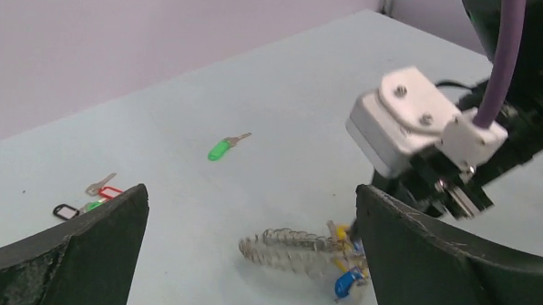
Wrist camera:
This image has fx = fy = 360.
the green-tagged key located at (216, 153) sideways distance from gripper (meters):
left: 0.060
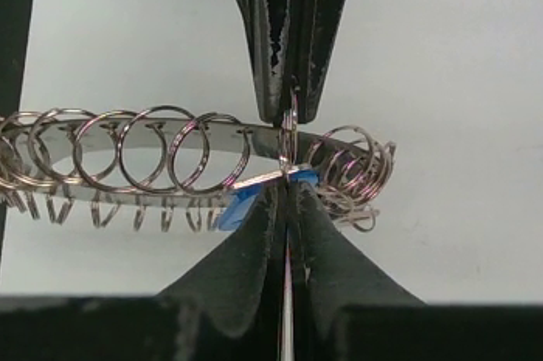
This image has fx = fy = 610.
the coil sideways distance from gripper (meters):
left: 0.077
